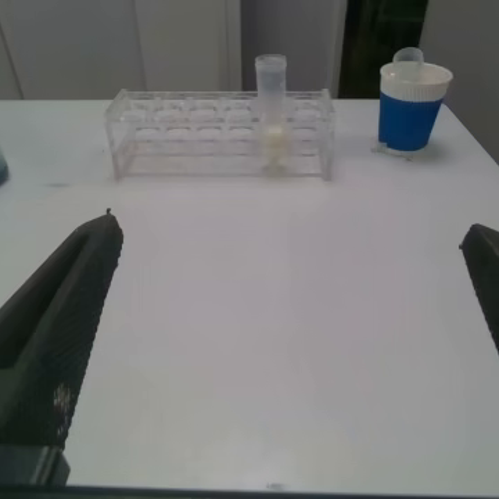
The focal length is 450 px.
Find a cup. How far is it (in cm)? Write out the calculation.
Location: (416, 81)
Edge pixels: (382, 93), (438, 114)
Size in the image = sqrt((438 - 382)^2 + (114 - 93)^2) = 60 px
Actual size ≈ 6.7 cm
Distance from the camera = focal length * actual size / size in the image = 450 * 6.7 / 60 = 50.2 cm
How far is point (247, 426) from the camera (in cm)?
27.0
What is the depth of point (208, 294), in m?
0.356
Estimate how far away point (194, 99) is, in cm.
52.1
